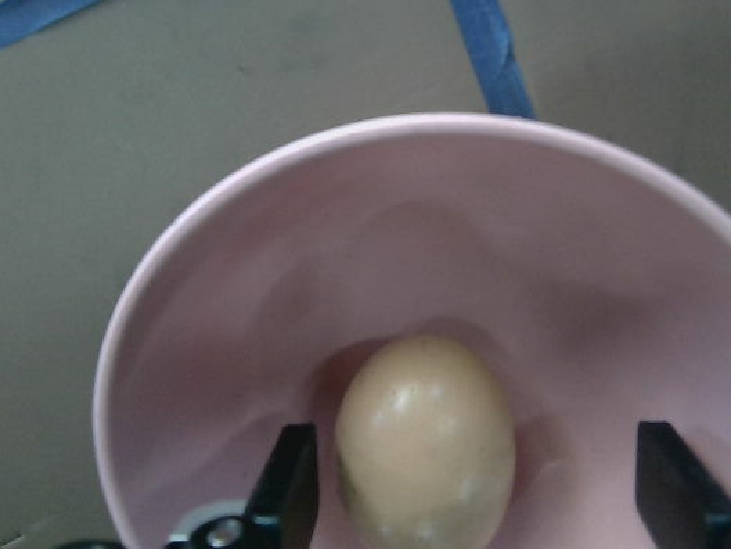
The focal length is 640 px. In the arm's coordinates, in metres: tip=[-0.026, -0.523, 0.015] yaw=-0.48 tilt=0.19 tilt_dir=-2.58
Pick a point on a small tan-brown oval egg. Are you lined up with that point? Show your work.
Small tan-brown oval egg: pixel (427, 447)
Spot straight below the gripper: (474, 448)
Offset right in the picture ≈ -0.009 m
Offset up in the picture ≈ 0.018 m
Picture right, in the arm's axes = (cos(yaw), sin(yaw)) = (cos(-0.48), sin(-0.48)) = (0.887, -0.462)
Picture up, in the arm's axes = (-sin(yaw), cos(yaw)) = (0.462, 0.887)
Move = offset right × picture right + offset up × picture up = -0.009 × (0.887, -0.462) + 0.018 × (0.462, 0.887) = (0.000, 0.020) m
Goal = tip + move = (-0.026, -0.523) + (0.000, 0.020) = (-0.026, -0.503) m
Length of the move = √(0.000² + 0.020²) = 0.02000 m
Lined up (within 0.02 m)? 0.02000 ≥ 0.02, so no
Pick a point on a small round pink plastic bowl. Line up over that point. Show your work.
Small round pink plastic bowl: pixel (607, 272)
Spot straight below the gripper: (474, 448)
Offset right in the picture ≈ 0.029 m
Offset up in the picture ≈ 0.049 m
Picture right, in the arm's axes = (cos(yaw), sin(yaw)) = (cos(-0.48), sin(-0.48)) = (0.887, -0.462)
Picture up, in the arm's axes = (-sin(yaw), cos(yaw)) = (0.462, 0.887)
Move = offset right × picture right + offset up × picture up = 0.029 × (0.887, -0.462) + 0.049 × (0.462, 0.887) = (0.048, 0.030) m
Goal = tip + move = (-0.026, -0.523) + (0.048, 0.030) = (0.022, -0.493) m
Length of the move = √(0.048² + 0.030²) = 0.057 m
Already lined up (within 0.02 m)? 0.057 ≥ 0.02, so no
